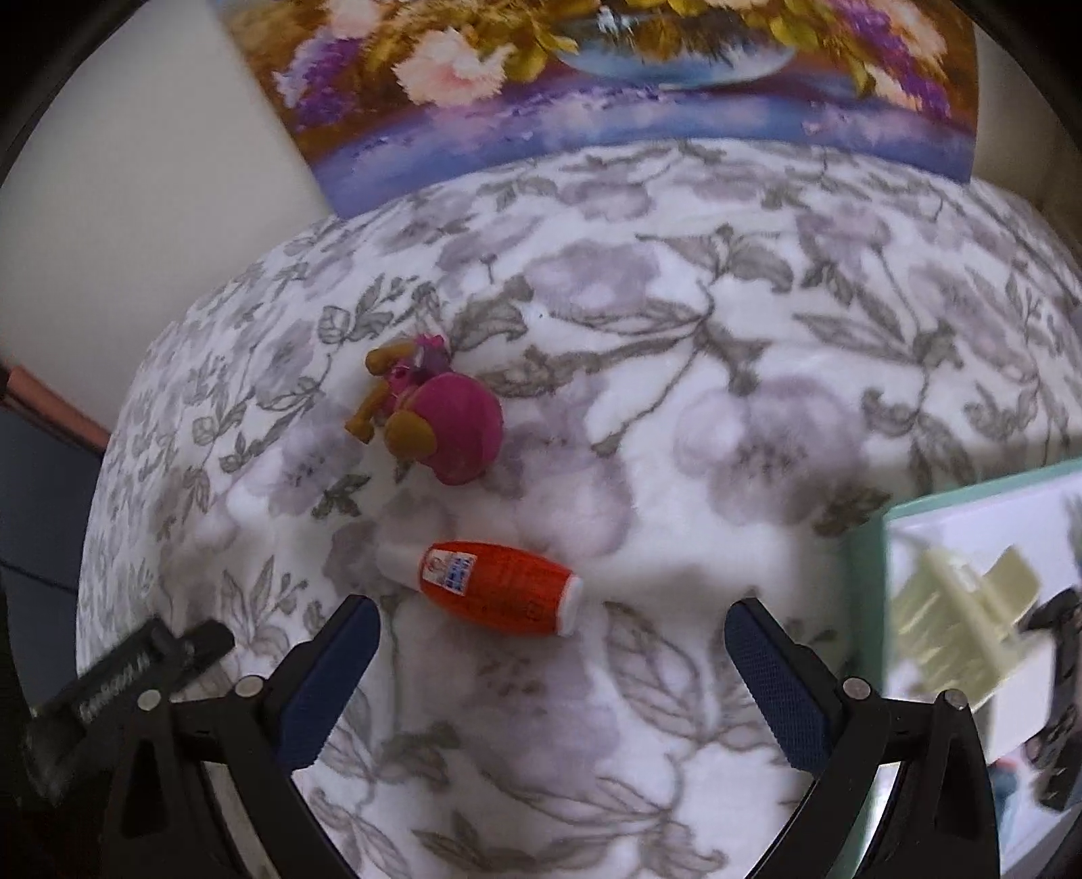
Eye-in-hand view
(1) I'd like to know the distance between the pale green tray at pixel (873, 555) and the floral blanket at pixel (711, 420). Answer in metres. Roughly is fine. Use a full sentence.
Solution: The Euclidean distance from the pale green tray to the floral blanket measures 0.07 metres.
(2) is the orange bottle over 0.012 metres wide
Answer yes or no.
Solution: yes
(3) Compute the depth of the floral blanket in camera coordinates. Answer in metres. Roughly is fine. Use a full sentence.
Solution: The floral blanket lies at roughly 0.14 metres from the camera.
